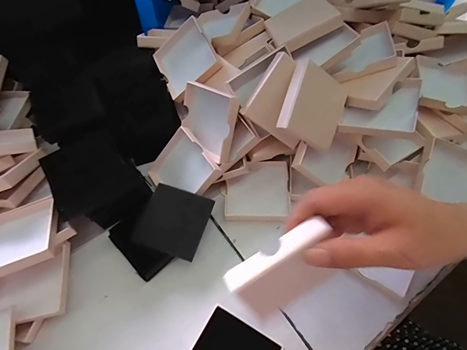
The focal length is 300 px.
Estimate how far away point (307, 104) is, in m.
0.33
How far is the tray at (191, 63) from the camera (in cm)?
39.8
